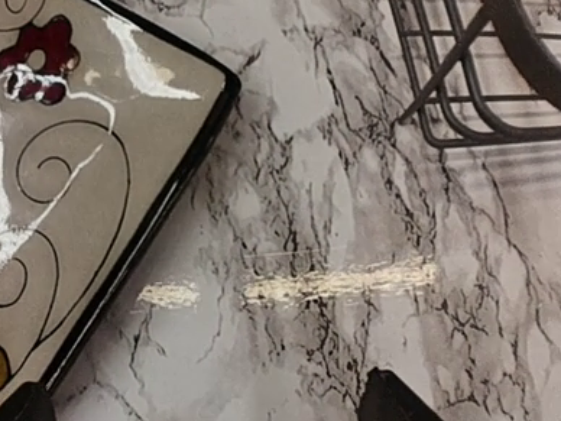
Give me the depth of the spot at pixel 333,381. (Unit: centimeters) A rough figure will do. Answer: 18 centimeters.
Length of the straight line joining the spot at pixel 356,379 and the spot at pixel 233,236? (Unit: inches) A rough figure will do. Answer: 3 inches.
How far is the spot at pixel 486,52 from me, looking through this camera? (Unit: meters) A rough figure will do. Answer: 0.22 meters.
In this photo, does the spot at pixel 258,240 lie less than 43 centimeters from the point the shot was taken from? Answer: Yes.
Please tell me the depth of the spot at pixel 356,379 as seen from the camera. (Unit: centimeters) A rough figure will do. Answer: 19 centimeters.
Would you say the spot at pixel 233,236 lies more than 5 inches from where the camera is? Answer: Yes.
